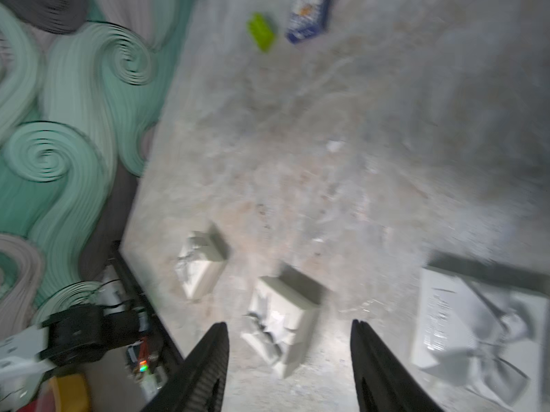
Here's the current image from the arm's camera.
What's the length of the vector from the spot at pixel column 126, row 299 to the spot at pixel column 300, row 166? I need it in cm. Round it. Reply in plain English.
The distance separating the spot at pixel column 126, row 299 and the spot at pixel column 300, row 166 is roughly 51 centimetres.

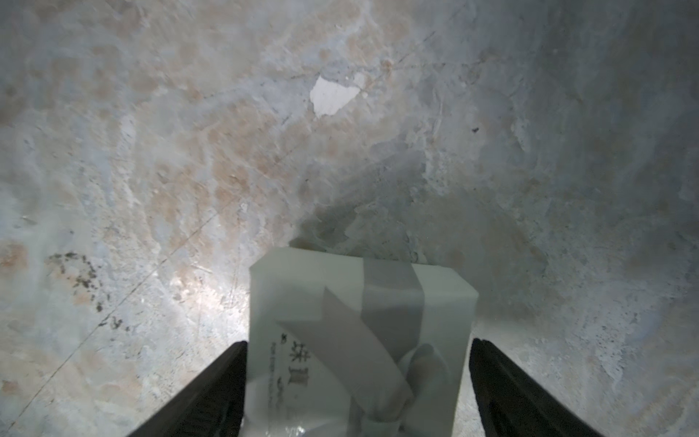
What's the length of the vector from the spot at pixel column 197, row 404 to the spot at pixel column 544, row 180? I need it in cm. Round it. Reply in plain English.
The distance separating the spot at pixel column 197, row 404 and the spot at pixel column 544, row 180 is roughly 15 centimetres.

